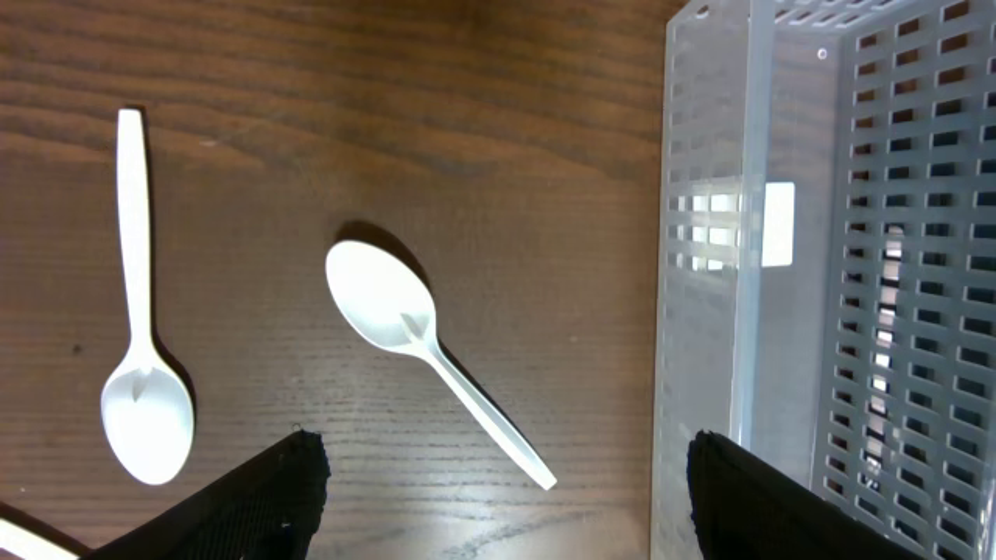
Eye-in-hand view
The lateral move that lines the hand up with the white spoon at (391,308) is 5.2 centimetres left.
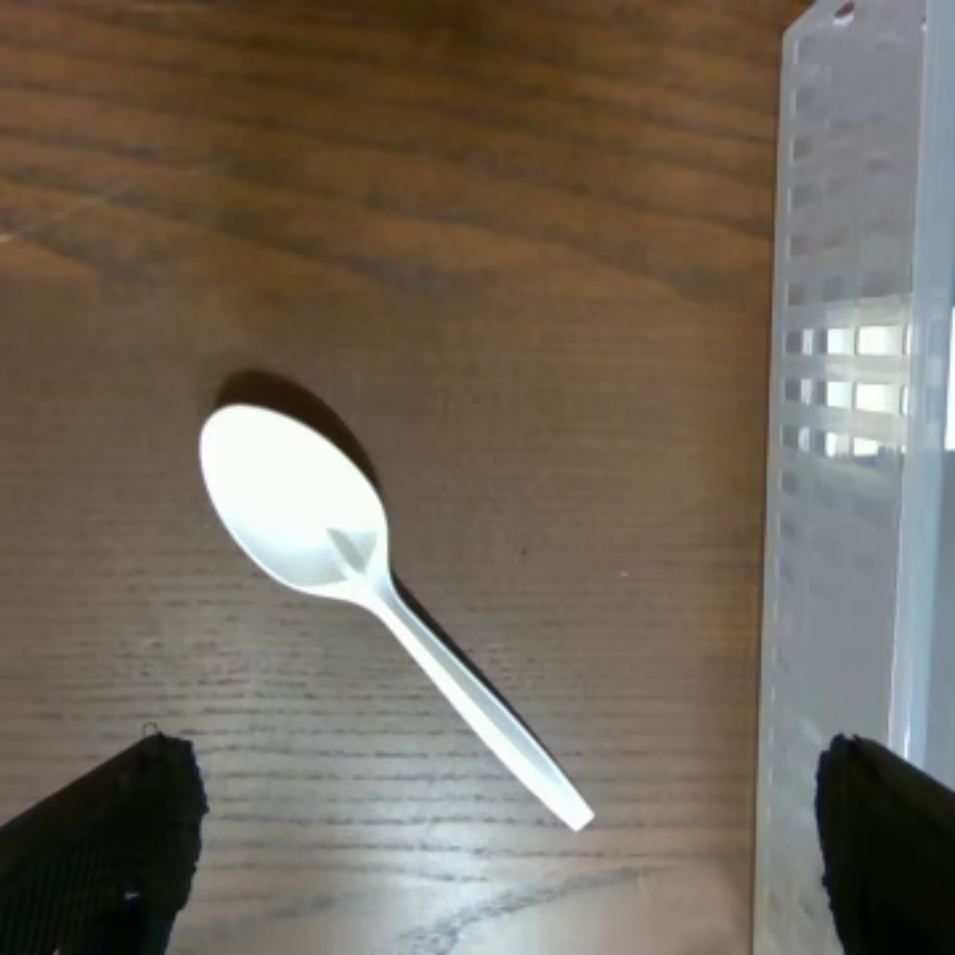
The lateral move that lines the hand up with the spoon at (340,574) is 4.4 centimetres left.
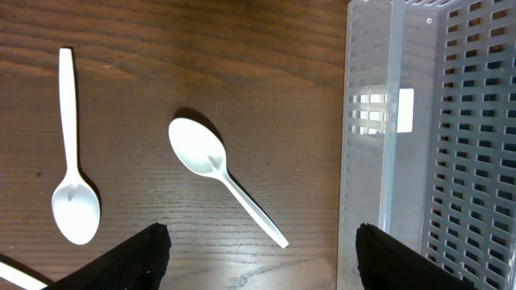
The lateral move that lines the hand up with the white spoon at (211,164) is 4.4 centimetres left.
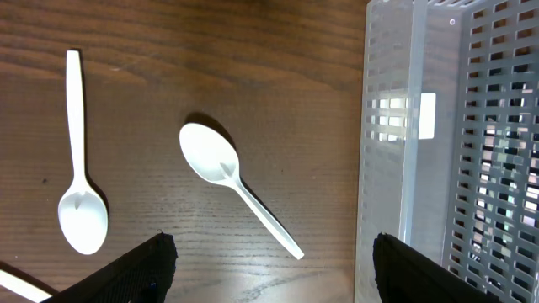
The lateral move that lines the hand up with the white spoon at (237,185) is 3.1 centimetres left.
